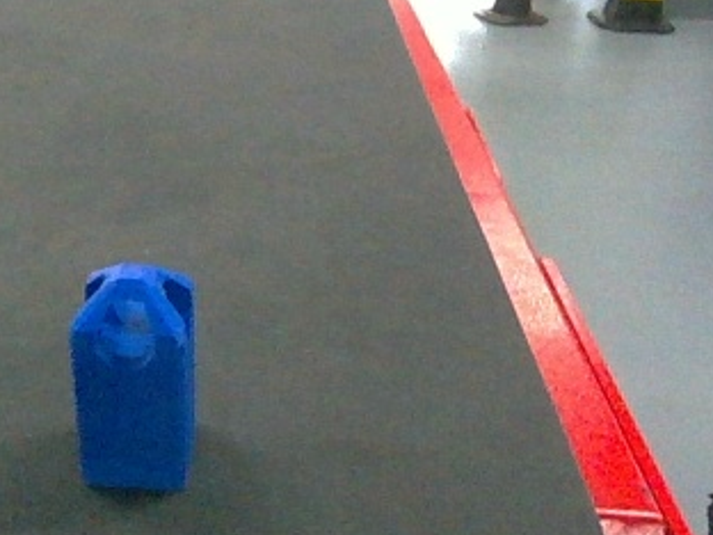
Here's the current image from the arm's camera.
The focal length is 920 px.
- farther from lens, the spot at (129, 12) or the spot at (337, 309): The spot at (129, 12)
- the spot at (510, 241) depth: 24.5 inches
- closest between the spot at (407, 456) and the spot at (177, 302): The spot at (177, 302)
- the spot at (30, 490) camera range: 14.7 inches
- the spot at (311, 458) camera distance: 16.2 inches
